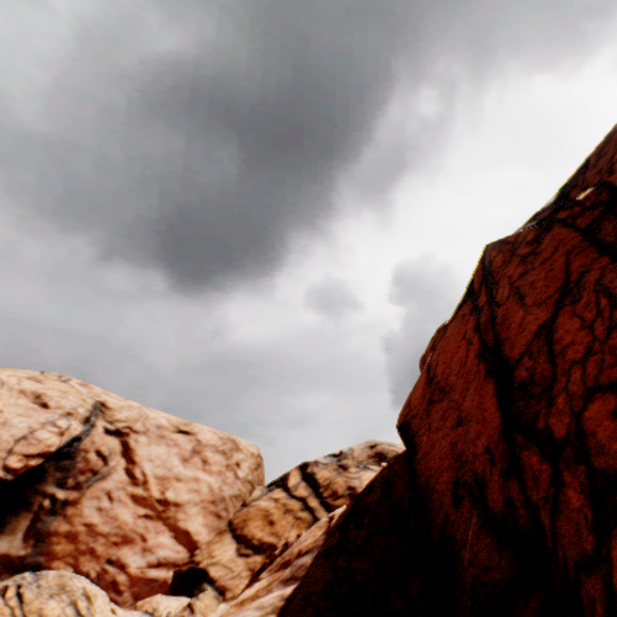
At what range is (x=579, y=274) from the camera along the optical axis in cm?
818

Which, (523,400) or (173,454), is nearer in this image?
(523,400)

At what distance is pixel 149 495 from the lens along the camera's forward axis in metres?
35.2

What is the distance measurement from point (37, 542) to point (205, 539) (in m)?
11.2

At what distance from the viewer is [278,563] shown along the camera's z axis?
14720mm

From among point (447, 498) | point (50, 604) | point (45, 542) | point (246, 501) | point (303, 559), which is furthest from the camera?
point (246, 501)

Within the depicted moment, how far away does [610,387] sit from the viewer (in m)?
6.37

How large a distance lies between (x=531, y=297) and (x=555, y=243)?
4.19 feet

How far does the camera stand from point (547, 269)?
9342 millimetres

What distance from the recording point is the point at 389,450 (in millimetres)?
42603

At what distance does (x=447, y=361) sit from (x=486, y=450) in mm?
3689

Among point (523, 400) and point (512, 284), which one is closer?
point (523, 400)

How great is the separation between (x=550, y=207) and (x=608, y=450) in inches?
367

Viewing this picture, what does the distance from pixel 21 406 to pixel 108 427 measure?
614 centimetres

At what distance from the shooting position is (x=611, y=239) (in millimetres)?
8449

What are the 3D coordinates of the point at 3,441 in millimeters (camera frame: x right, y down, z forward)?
(-20184, 9054, 31485)

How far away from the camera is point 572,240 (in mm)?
9135

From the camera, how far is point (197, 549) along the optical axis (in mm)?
34193

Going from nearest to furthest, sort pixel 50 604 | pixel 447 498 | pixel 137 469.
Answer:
pixel 447 498, pixel 50 604, pixel 137 469

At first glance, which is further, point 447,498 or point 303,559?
point 303,559

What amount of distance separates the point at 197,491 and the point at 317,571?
29837 millimetres

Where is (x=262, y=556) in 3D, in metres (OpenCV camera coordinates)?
(-3.29, 18.09, 32.11)

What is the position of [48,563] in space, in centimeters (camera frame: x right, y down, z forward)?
(-1726, 1715, 3035)
